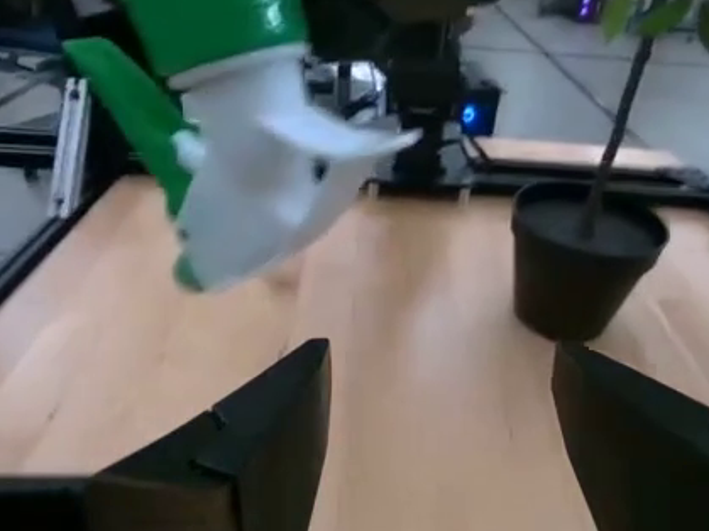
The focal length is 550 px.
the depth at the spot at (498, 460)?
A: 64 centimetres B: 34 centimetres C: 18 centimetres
B
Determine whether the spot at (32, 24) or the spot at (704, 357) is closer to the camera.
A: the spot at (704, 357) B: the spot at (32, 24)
A
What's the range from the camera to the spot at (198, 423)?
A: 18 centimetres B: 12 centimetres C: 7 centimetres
C
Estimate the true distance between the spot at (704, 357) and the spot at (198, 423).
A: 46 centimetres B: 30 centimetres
A
